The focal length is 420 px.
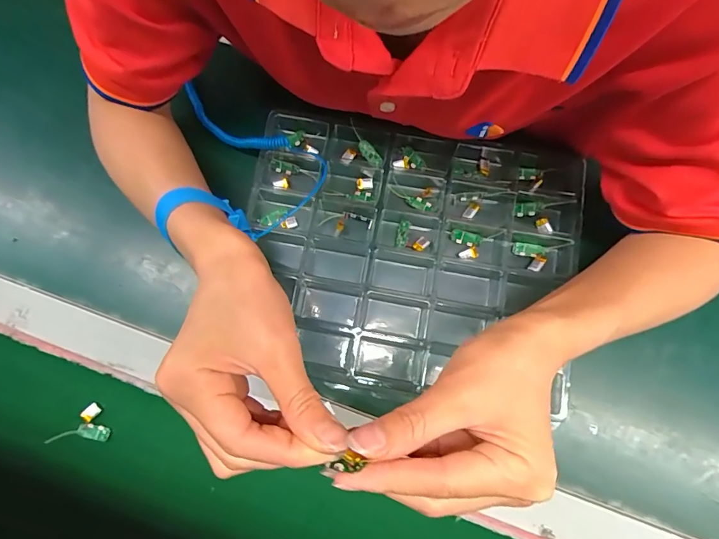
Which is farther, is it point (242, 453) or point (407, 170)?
point (407, 170)

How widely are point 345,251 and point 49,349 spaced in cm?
28.3

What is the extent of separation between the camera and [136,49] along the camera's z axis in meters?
0.28

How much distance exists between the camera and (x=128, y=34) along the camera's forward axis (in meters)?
0.27

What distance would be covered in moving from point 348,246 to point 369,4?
11.69 inches

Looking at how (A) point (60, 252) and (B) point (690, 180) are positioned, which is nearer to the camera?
(B) point (690, 180)

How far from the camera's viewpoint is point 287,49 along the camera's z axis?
29.2 cm

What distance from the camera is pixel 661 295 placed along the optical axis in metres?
0.28

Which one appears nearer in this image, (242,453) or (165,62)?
(242,453)

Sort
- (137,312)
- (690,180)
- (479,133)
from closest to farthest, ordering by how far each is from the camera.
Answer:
1. (690,180)
2. (479,133)
3. (137,312)

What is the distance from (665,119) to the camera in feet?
0.86

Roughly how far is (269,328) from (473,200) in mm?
264

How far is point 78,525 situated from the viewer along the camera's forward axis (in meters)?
0.59

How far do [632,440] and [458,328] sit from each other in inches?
6.45

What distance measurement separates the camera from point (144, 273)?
0.38 m

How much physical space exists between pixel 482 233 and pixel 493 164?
69mm

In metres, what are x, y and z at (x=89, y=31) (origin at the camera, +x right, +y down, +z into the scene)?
(-0.185, -0.162, 0.270)

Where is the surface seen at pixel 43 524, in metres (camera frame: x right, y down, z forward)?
(-0.455, 0.367, 0.563)

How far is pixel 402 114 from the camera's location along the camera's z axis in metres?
0.33

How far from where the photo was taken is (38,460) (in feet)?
1.91

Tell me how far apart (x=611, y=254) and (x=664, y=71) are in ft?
0.44

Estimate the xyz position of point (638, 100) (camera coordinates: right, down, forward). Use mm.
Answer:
(169, -103, 267)

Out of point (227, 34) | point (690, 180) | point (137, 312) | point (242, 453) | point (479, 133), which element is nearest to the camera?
point (242, 453)
